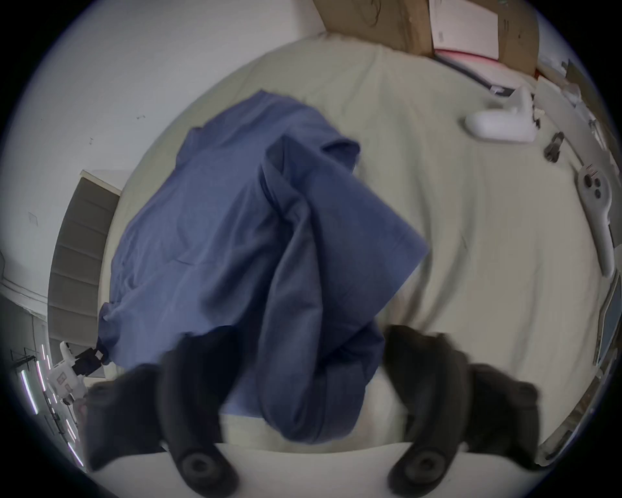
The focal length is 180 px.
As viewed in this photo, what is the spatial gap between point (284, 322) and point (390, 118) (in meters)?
0.189

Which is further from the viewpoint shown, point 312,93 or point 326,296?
point 312,93

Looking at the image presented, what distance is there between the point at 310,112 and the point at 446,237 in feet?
0.597

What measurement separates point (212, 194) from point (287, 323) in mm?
181

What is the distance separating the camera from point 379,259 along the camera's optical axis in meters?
0.107

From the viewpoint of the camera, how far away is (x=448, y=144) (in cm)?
10.9

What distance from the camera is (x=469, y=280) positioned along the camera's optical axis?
8.3 centimetres

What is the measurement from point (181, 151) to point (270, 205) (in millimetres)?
279

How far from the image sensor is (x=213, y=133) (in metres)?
0.242

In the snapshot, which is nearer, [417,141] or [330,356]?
[330,356]

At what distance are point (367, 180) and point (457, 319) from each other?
0.111 metres

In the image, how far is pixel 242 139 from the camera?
0.210 metres

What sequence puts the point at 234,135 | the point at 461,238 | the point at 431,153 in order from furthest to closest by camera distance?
1. the point at 234,135
2. the point at 431,153
3. the point at 461,238

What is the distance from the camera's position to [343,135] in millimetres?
143

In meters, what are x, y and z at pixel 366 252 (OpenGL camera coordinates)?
(0.035, -0.002, -0.110)

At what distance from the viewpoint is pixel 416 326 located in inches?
3.49

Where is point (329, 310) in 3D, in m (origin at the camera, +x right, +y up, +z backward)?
(0.011, -0.037, -0.106)

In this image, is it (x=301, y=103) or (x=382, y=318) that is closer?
(x=382, y=318)

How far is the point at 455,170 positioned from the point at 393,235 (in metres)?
0.077

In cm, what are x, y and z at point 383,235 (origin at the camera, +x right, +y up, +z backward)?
(4.5, 0.8, -10.9)

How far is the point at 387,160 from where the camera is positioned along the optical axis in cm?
12.3

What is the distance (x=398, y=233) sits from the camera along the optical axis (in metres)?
0.105

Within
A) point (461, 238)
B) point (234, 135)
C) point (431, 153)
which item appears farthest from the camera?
point (234, 135)
